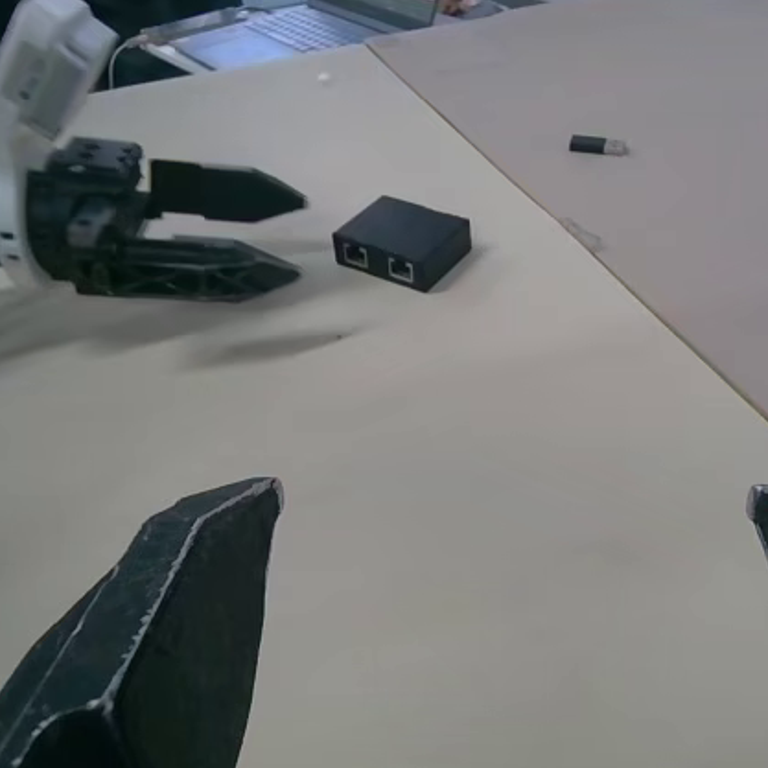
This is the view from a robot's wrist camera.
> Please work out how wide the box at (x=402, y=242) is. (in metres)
Something like 0.060 metres.
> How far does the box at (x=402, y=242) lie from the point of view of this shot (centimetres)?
It's about 34.9 centimetres away.
